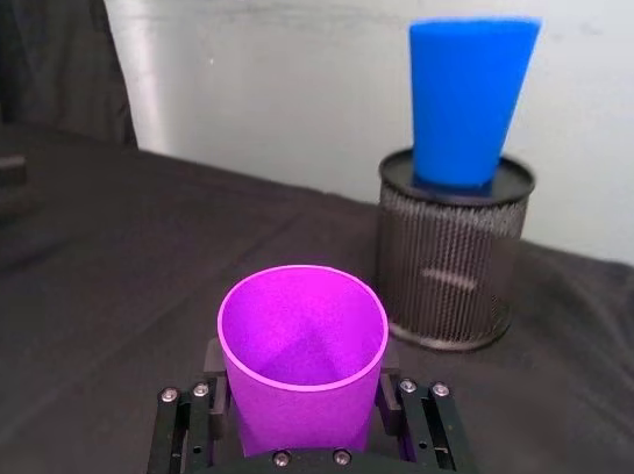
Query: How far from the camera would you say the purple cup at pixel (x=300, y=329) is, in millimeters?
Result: 160 mm
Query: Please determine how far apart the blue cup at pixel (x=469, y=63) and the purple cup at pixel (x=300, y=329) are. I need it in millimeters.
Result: 146 mm
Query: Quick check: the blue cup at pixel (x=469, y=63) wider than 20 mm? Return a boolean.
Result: True
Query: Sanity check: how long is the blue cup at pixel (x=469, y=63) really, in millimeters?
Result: 92 mm
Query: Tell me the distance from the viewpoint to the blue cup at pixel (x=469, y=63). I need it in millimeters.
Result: 212 mm
